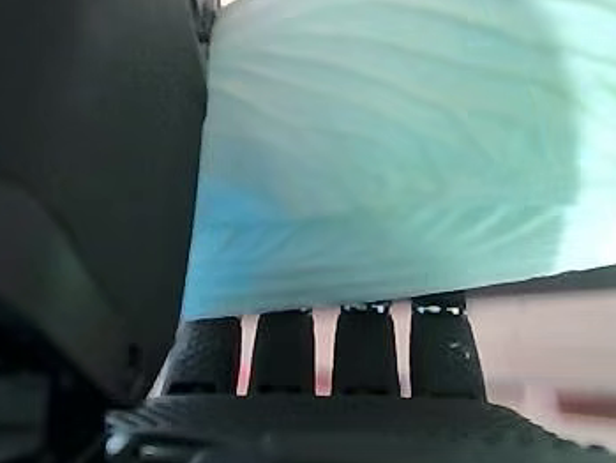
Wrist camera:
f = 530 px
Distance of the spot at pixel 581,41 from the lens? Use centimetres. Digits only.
8.7

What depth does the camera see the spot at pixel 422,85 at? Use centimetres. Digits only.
9.1

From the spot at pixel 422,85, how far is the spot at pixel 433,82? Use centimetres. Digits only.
0.2

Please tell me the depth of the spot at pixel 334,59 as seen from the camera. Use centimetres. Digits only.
9.2

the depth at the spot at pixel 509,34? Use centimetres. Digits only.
8.9

